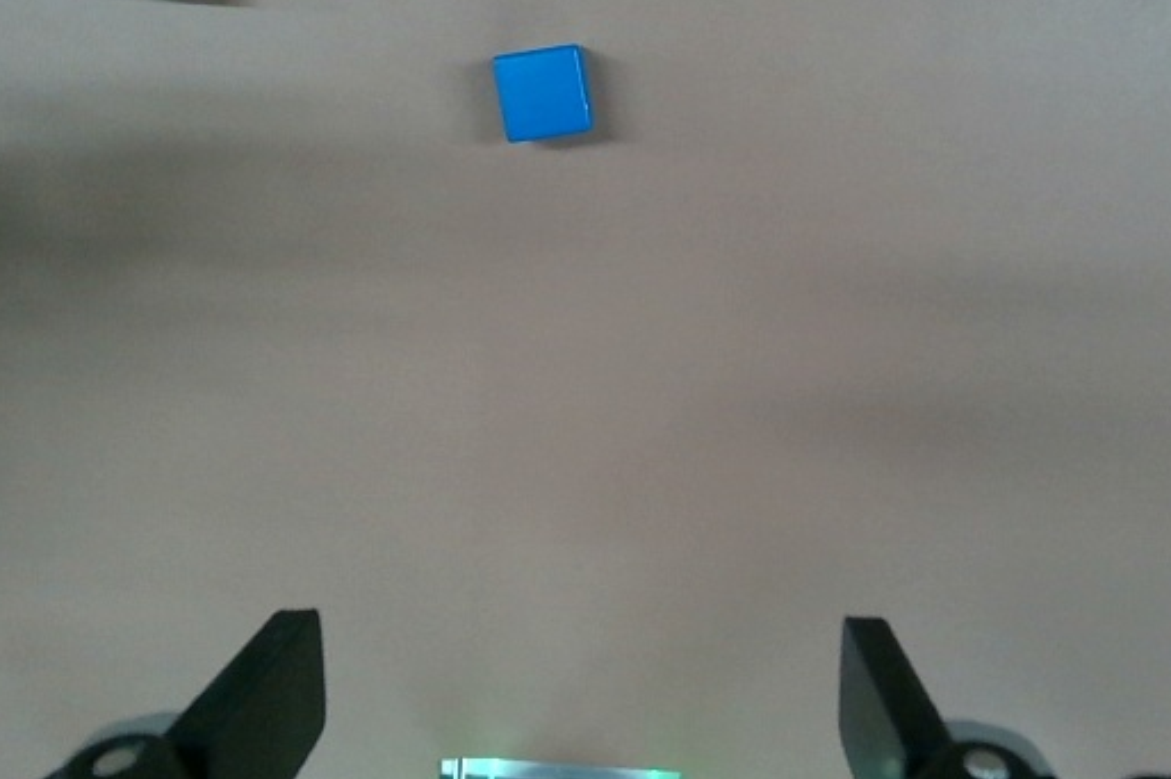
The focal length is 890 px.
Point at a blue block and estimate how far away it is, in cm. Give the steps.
Location: (545, 105)
Endpoints: (500, 100), (586, 87)
Size in the image = √((586 − 500)² + (100 − 87)²) = 87 px
Real size ≈ 5.0 cm
Distance from the camera = focal length × real size / size in the image = 890 × 5.0 / 87 = 51.1 cm
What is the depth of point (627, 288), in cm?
59.2
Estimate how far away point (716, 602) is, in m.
0.67
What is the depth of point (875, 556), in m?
0.66
